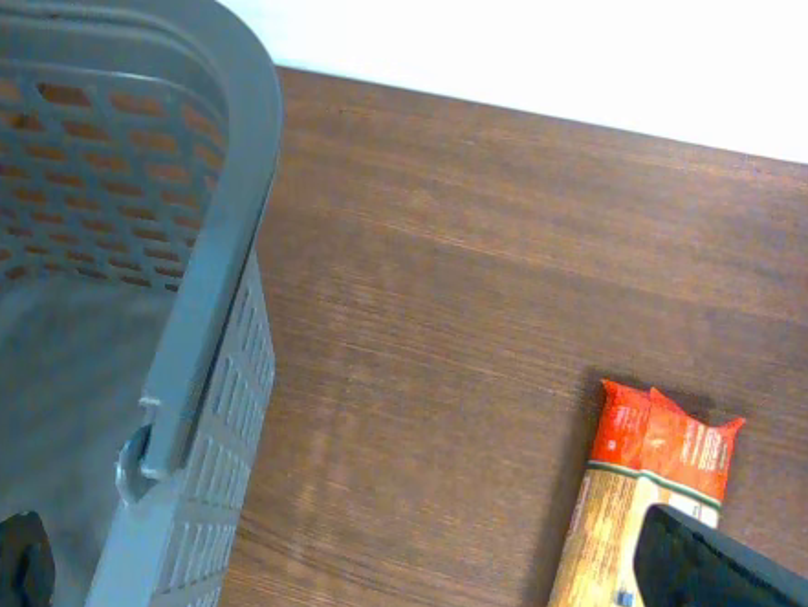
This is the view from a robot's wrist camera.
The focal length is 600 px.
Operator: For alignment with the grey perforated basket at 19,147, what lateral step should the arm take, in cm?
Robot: left 17
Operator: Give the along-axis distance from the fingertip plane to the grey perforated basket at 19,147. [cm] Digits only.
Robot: 25
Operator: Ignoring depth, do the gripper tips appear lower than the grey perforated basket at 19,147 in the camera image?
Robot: yes
